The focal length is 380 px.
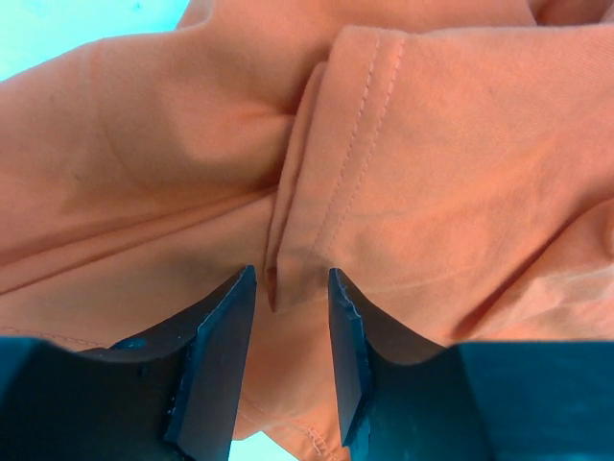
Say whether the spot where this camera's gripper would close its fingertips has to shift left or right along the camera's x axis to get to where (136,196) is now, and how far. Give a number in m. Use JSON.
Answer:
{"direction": "left", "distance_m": 0.053}

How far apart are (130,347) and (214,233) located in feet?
0.21

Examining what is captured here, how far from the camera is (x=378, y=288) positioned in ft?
0.47

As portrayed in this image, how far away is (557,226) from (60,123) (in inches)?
6.42

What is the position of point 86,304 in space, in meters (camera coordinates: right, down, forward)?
(-0.081, 0.025, 0.137)

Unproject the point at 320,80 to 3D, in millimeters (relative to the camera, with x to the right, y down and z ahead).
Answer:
(4, -44, 106)

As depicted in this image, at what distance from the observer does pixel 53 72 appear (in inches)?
4.07

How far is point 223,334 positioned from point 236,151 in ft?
0.18

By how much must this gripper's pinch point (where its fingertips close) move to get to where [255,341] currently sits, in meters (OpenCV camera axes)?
(-0.015, 0.028, 0.009)

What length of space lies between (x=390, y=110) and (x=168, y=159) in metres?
0.07

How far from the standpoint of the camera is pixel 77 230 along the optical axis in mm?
137

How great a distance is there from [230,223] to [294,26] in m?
0.07

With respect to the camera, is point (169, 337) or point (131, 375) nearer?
point (131, 375)

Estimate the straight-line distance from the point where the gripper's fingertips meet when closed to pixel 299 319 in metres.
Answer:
0.02

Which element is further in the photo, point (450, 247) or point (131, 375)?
point (450, 247)

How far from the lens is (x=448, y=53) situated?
9.9 cm

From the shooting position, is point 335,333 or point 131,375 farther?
point 335,333

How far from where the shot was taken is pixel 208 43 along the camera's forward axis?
98mm

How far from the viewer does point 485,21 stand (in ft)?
0.43

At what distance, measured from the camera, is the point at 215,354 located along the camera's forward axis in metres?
0.08

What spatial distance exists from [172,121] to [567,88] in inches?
4.35

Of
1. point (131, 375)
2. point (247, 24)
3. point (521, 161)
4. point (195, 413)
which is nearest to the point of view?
point (131, 375)

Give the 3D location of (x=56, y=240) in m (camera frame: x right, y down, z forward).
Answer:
(-0.093, 0.002, 0.138)

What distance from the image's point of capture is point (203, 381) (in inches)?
2.97

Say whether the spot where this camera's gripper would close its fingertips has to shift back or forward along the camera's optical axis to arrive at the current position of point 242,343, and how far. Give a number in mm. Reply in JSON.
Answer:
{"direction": "back", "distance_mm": 32}

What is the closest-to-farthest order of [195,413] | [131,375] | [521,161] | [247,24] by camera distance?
1. [131,375]
2. [195,413]
3. [247,24]
4. [521,161]

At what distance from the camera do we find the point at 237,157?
117 millimetres
